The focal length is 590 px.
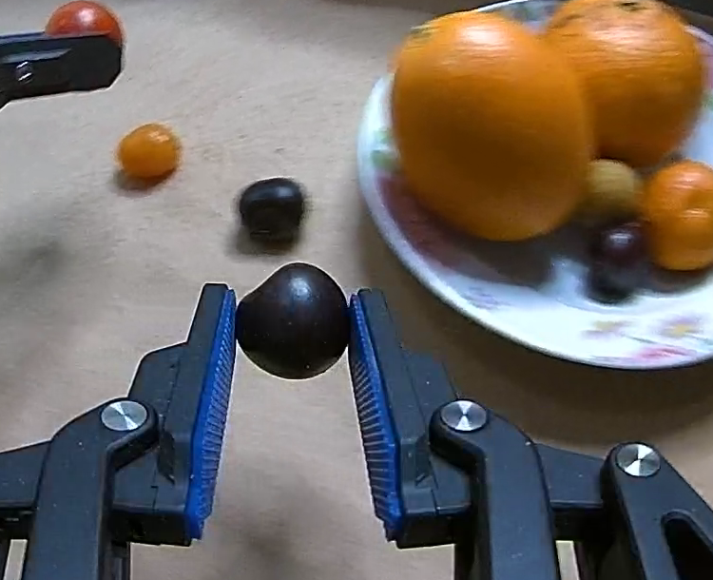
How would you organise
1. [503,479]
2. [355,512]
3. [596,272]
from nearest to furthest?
[503,479] < [355,512] < [596,272]

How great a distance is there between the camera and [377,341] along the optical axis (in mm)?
105

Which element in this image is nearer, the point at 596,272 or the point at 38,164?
the point at 596,272

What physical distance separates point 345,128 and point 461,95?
0.334 ft

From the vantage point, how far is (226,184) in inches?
9.35

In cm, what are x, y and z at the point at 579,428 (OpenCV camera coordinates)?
(6.9, 4.5, 17.0)

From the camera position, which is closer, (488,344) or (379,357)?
(379,357)

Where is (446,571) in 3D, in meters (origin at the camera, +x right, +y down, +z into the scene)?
(0.027, 0.081, 0.152)

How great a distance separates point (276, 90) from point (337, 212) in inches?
3.20

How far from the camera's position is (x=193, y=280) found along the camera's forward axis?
0.704 feet

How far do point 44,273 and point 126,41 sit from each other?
16.2cm

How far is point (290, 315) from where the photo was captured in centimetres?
11.8

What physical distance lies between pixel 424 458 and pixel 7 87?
0.438ft

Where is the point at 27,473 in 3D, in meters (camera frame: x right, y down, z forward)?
(-0.045, 0.029, 0.072)

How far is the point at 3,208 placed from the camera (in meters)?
0.243

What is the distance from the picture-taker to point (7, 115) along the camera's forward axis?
278mm

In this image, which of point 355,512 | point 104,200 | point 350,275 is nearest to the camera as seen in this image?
point 355,512

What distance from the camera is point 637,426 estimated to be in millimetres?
168

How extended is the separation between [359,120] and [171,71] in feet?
0.366

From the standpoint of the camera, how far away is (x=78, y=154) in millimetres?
257

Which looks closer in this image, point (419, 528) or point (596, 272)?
point (419, 528)

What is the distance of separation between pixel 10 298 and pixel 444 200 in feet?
0.582

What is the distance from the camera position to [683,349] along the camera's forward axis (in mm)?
150
